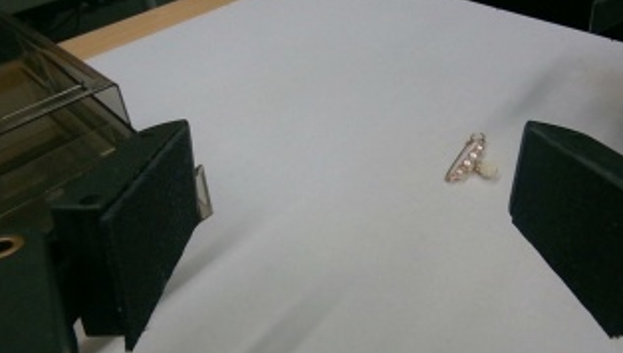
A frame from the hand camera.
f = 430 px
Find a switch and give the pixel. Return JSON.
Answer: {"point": null}
